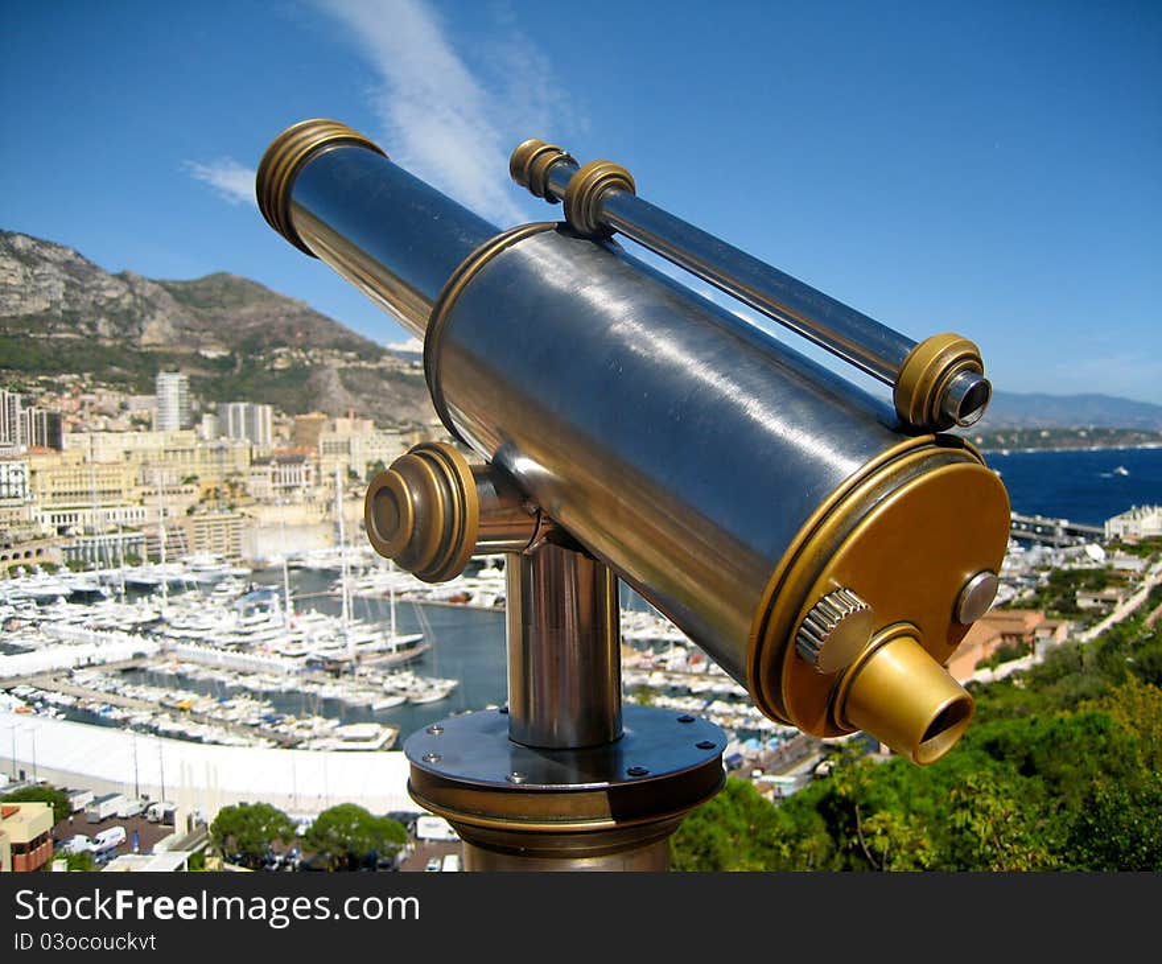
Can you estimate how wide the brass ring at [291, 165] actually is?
About 0.09m, judging by the image.

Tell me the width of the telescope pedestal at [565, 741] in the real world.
Somewhere near 0.22m.

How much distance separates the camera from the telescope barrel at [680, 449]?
Estimated at 1.22m.

